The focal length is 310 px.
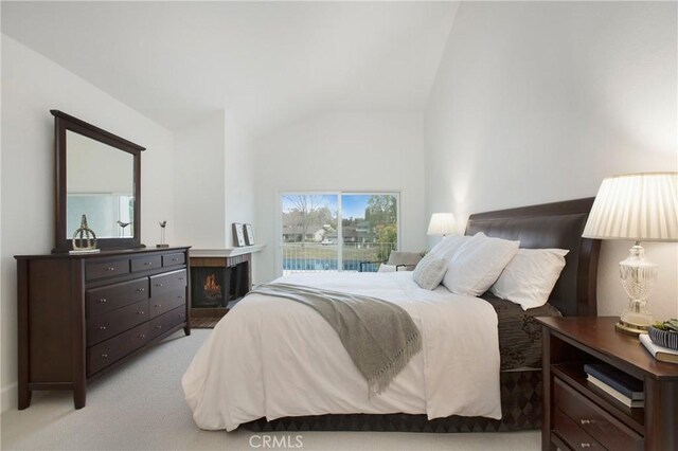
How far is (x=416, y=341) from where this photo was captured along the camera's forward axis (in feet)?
5.27

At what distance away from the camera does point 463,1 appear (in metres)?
3.48

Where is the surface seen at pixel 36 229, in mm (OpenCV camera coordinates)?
(-2091, 26, 2150)

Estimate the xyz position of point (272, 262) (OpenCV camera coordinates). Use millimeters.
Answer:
(-1162, 641, 5457)

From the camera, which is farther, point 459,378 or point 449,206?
point 449,206

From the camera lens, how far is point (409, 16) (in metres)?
3.47

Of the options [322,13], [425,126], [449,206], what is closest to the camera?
[322,13]

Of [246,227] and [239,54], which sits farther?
[246,227]

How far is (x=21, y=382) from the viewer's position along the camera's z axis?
198 centimetres

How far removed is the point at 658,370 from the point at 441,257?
1505 millimetres

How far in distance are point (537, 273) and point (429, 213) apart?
3.40 meters

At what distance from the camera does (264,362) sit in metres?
1.64

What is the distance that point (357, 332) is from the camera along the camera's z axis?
5.30ft

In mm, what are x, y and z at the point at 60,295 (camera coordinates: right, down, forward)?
(-1790, 453, 2002)

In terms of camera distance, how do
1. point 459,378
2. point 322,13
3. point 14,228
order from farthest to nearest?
point 322,13, point 14,228, point 459,378

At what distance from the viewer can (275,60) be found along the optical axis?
3.43 m

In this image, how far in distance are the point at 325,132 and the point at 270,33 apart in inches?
96.6

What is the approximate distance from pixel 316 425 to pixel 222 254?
275cm

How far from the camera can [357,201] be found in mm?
5508

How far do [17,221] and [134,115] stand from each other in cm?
173

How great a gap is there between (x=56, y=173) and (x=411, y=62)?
415 centimetres

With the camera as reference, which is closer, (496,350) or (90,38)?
(496,350)

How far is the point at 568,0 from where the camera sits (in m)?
1.89
